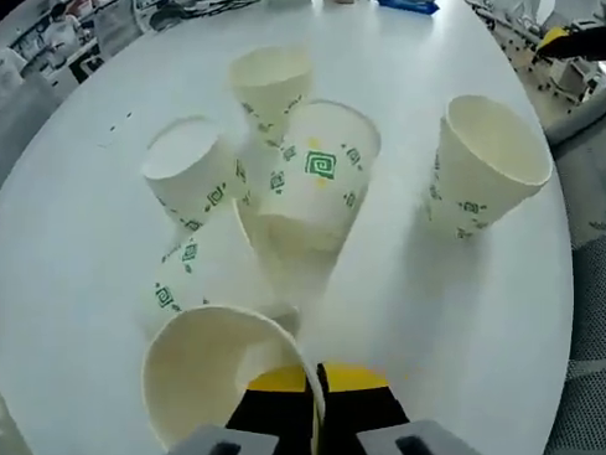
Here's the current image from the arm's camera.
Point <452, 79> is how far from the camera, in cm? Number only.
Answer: 29.3
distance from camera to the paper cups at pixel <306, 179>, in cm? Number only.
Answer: 14.4
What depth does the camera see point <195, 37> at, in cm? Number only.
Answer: 47.6
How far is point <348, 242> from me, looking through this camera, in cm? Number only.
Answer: 18.8
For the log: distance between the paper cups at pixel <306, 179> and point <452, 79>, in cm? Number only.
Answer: 32.4
